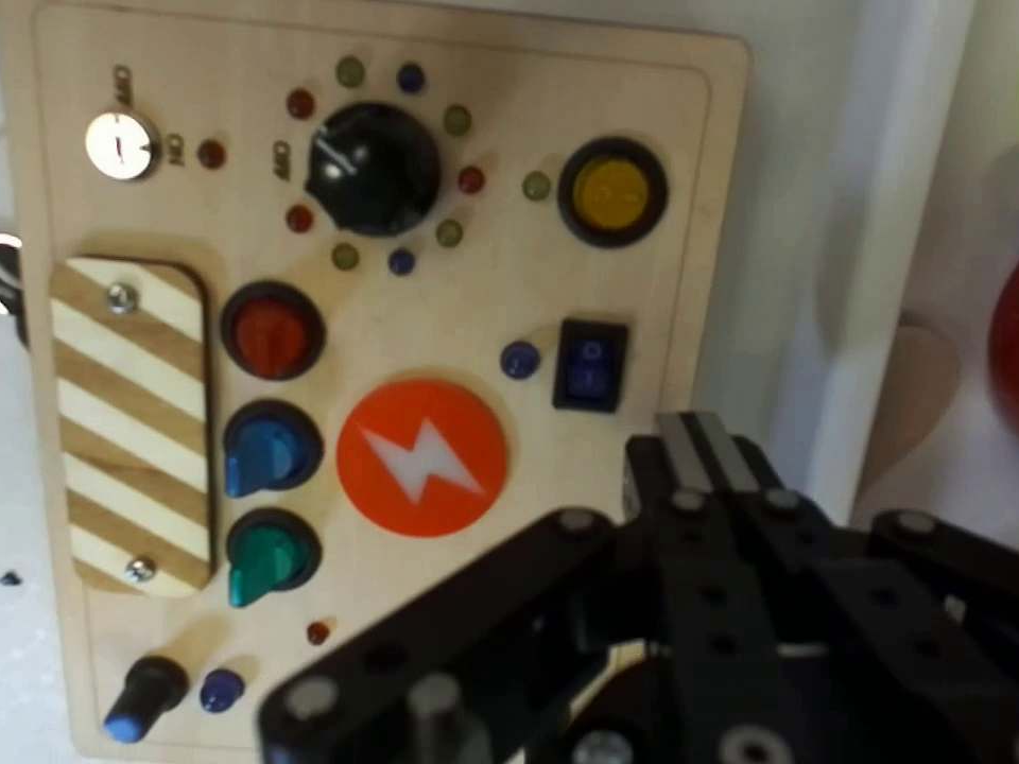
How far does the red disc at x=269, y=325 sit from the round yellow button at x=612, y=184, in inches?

It's about 3.1 in.

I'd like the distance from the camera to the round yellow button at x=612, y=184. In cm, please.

Depth: 16.1 cm.

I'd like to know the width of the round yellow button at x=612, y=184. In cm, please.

1.5 cm or so.

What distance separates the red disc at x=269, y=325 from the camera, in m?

The camera is 0.169 m from the red disc at x=269, y=325.

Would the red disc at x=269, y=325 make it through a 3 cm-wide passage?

yes

